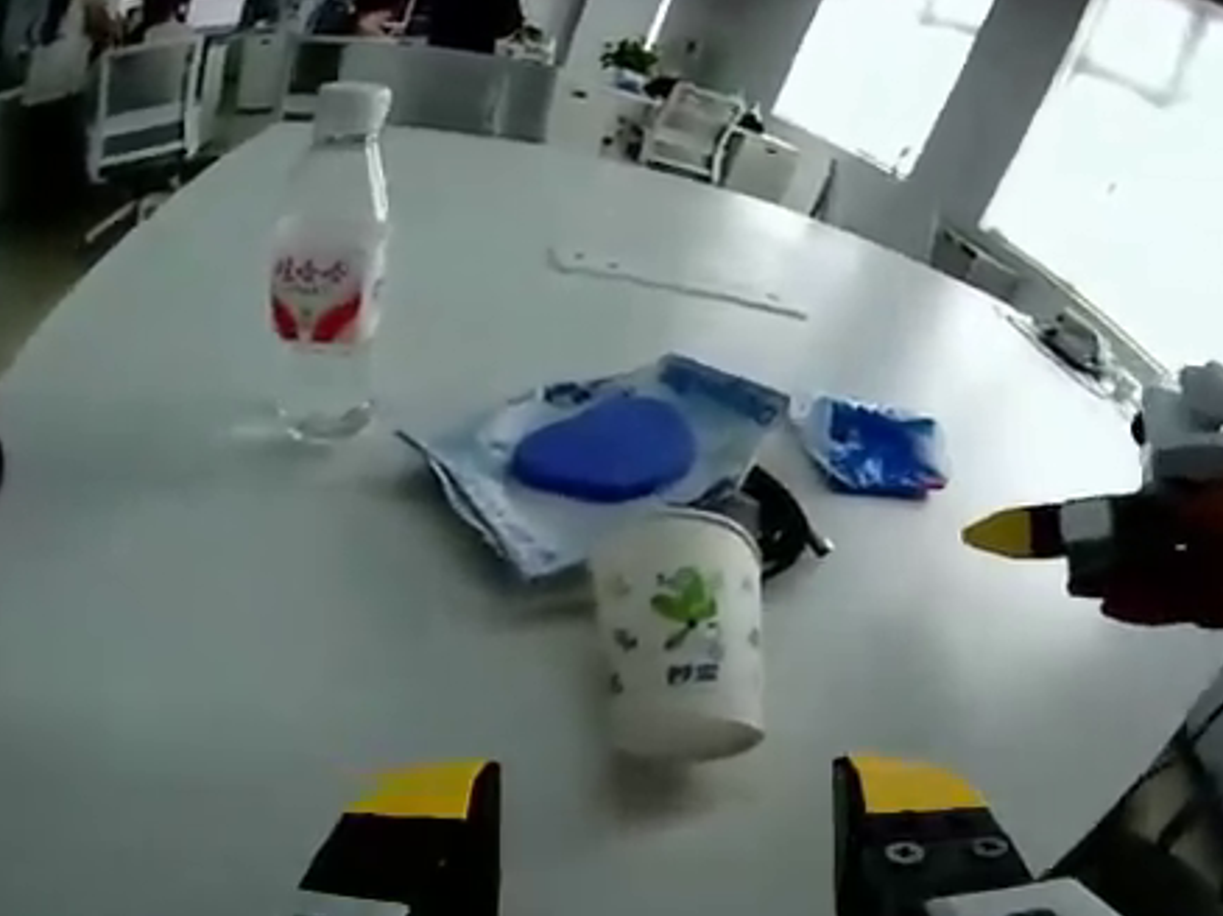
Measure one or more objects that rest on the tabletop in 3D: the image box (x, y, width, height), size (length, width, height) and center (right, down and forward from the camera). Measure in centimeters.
1. white paper cup: [589, 508, 176, 252]; [7.9, 5.8, 6.1]; [1.9, 7.0, 20.4] cm

